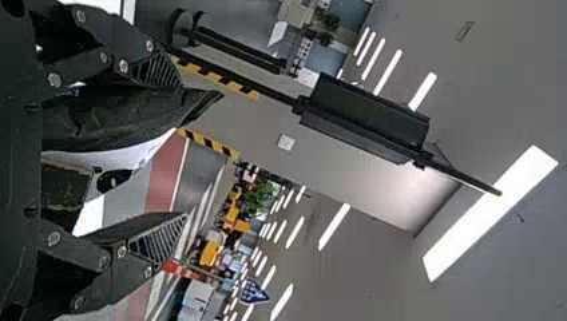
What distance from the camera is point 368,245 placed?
368.7 centimetres

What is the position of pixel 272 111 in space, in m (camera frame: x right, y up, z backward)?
(-0.104, 0.405, -2.479)

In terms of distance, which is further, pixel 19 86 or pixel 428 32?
pixel 428 32

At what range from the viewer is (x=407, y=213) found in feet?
8.886

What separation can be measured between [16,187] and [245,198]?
32.326 ft

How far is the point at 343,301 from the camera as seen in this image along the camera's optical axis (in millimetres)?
3741

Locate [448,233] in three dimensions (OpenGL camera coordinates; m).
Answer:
(1.338, -0.607, -2.340)

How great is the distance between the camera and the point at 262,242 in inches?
405.87

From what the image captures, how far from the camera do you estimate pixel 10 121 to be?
0.297 feet

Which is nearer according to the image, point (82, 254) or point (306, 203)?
point (82, 254)

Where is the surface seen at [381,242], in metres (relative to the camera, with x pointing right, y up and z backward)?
(1.147, -0.988, -3.395)

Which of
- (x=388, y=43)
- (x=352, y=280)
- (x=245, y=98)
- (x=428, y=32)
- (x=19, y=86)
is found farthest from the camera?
(x=388, y=43)

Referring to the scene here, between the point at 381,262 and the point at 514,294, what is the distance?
62.59 inches

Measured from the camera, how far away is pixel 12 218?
0.092 meters

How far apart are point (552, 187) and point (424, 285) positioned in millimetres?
1210

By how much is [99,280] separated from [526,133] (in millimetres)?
2667

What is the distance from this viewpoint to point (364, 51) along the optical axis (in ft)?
29.862

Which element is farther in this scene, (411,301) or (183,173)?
(183,173)

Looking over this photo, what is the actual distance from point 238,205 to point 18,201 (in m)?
9.903

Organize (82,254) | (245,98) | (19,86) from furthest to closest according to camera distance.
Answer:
(245,98) > (82,254) > (19,86)

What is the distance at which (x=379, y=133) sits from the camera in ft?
5.715

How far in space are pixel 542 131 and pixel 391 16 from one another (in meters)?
6.848

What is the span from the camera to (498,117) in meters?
2.406
